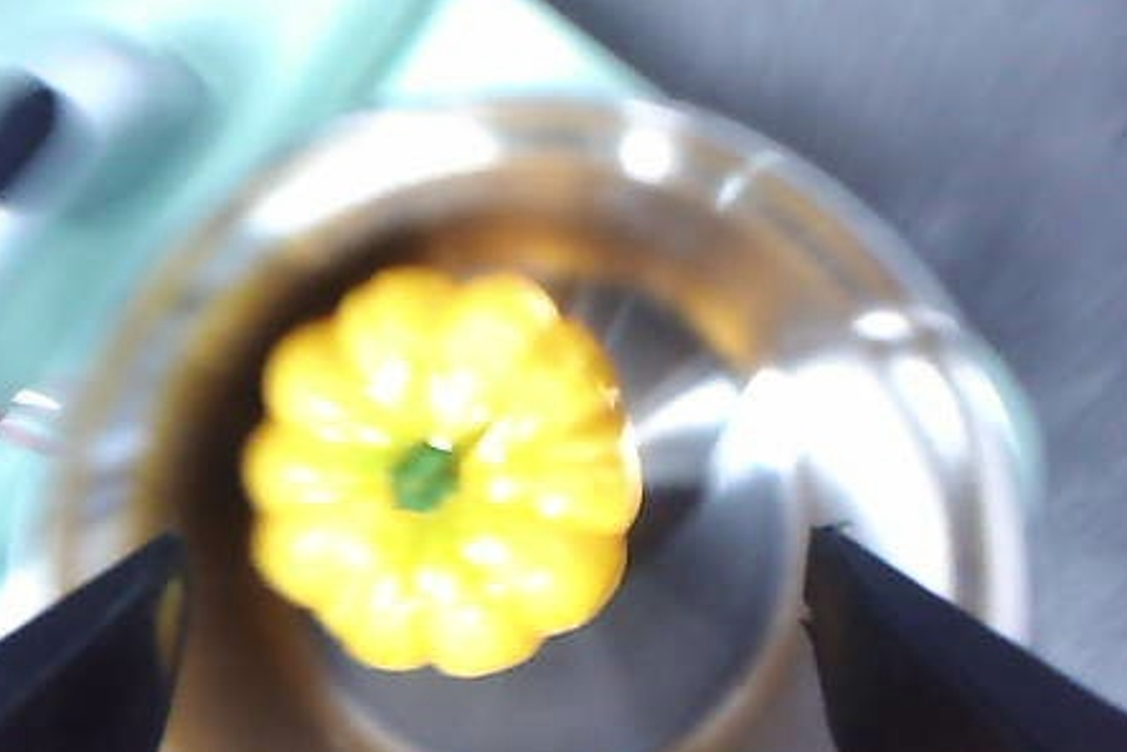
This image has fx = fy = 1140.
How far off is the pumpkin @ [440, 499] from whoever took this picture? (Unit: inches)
8.3
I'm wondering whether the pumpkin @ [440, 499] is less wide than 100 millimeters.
yes
